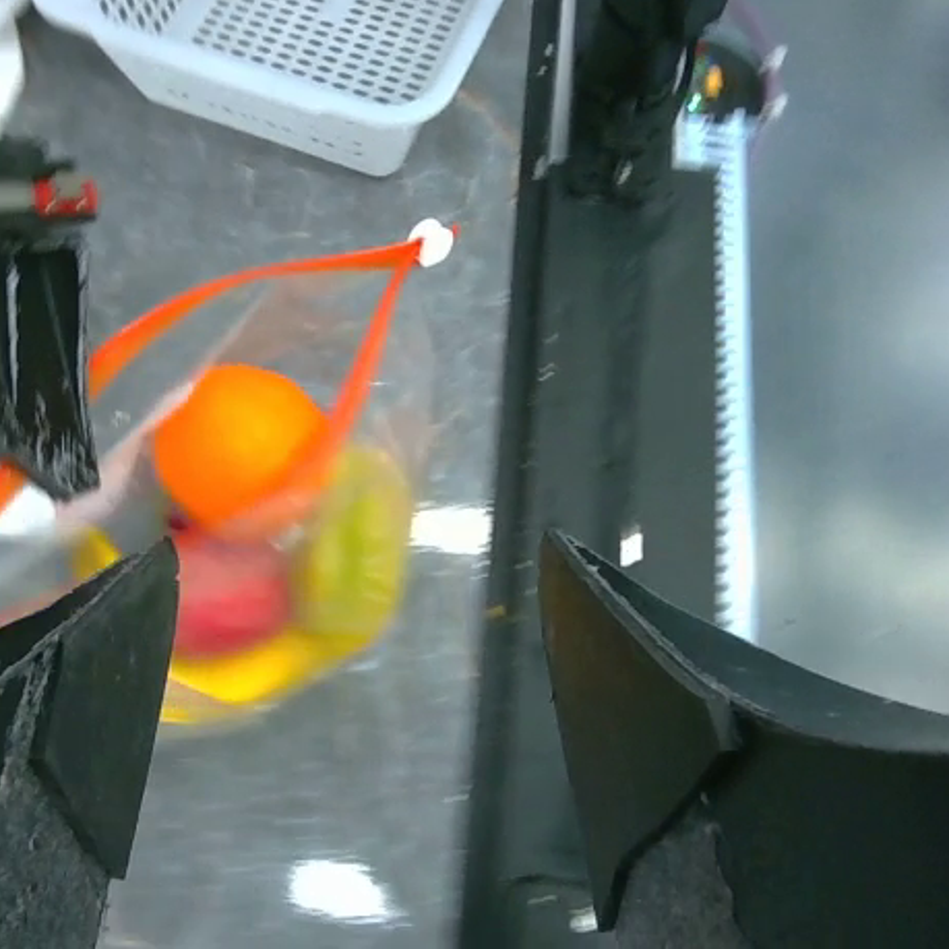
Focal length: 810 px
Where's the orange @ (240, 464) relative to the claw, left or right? left
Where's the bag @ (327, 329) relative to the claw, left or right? left
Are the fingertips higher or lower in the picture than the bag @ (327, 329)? lower
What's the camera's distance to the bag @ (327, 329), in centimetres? 50.8
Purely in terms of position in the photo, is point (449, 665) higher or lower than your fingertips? lower
